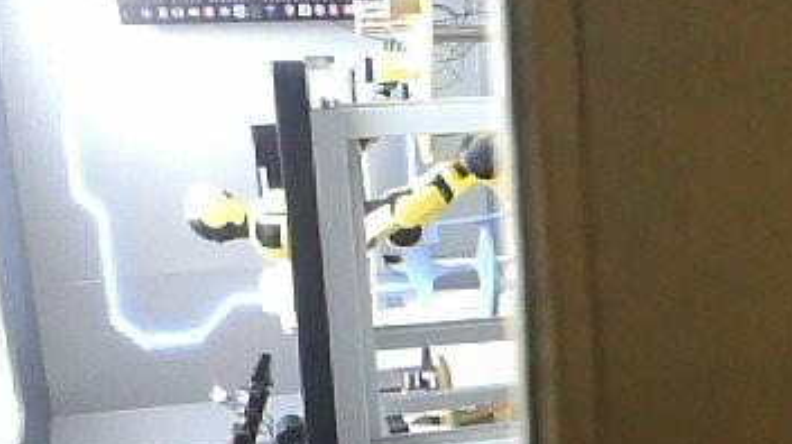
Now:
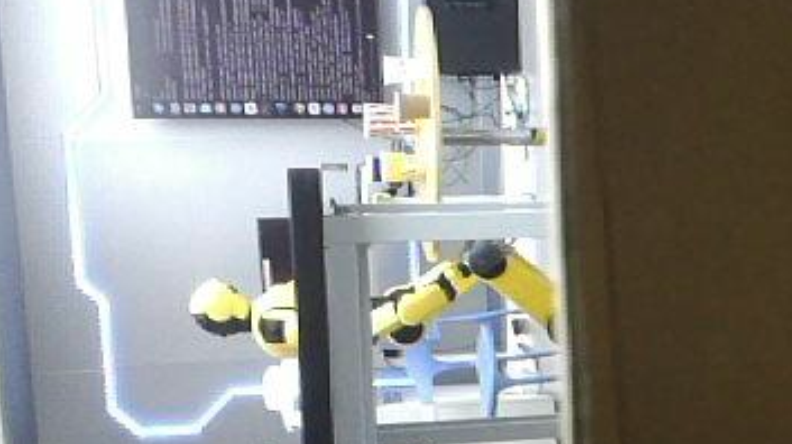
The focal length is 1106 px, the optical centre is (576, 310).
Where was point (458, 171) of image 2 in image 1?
[454, 71]
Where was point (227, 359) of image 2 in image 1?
[227, 267]
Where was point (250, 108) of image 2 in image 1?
[239, 11]
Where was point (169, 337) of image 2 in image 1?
[168, 246]
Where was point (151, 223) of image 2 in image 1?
[144, 131]
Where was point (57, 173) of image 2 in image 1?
[46, 82]
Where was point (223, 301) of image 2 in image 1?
[218, 207]
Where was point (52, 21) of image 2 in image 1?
out of view
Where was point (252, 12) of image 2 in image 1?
out of view
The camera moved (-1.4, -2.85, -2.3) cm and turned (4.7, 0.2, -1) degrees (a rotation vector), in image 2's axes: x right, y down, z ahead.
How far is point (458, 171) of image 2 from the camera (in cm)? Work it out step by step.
In image 1: (454, 71)
Lens distortion: small
With the camera's turn undone = (454, 71) rotated by (-4.7, -0.2, 1) degrees = (455, 162)
Disparity in y = 162 - 171 = -9 px, too small to triangulate
Estimated depth ≈ 454.4 cm
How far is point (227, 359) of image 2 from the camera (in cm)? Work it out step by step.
In image 1: (227, 267)
Lens distortion: small
With the camera's turn undone = (227, 267) rotated by (-4.7, -0.2, 1) degrees = (223, 352)
Disparity in y = 352 - 359 = -7 px, too small to triangulate
Estimated depth ≈ 547.7 cm
